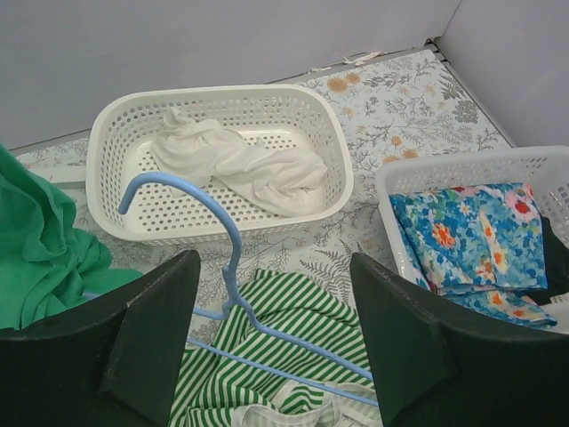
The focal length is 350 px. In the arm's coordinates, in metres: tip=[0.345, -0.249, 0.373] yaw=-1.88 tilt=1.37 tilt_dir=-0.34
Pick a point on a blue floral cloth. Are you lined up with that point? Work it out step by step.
Blue floral cloth: pixel (471, 236)
Going straight down, the gripper lands at: (245, 346)
Offset right in the image ≈ 0.312 m
Offset up in the image ≈ 0.152 m
Image right, in the arm's axes = (cos(yaw), sin(yaw)) = (cos(-1.88), sin(-1.88)) = (-0.304, -0.953)
Image up, in the arm's axes = (-sin(yaw), cos(yaw)) = (0.953, -0.304)
Move = offset right · image right + offset up · image up = 0.312 · (-0.304, -0.953) + 0.152 · (0.953, -0.304) = (0.050, -0.344) m
Target = tip + move = (0.345, -0.249) + (0.050, -0.344) = (0.395, -0.593) m
Length of the move = √(0.050² + (-0.344)²) = 0.348 m
Lined up (within 0.02 m)? 0.348 ≥ 0.02, so no
